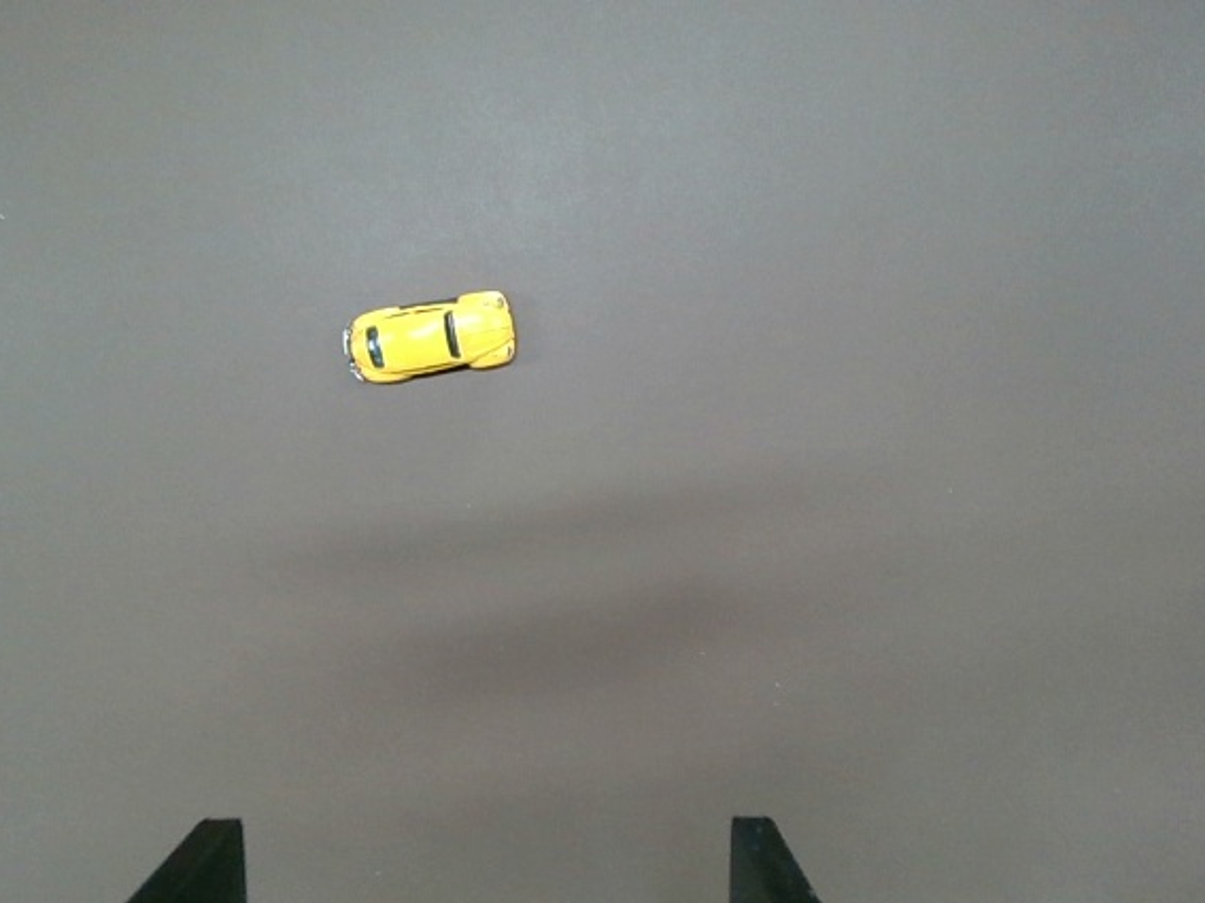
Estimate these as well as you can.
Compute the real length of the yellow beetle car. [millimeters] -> 109 millimetres
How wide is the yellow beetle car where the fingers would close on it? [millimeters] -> 44 millimetres
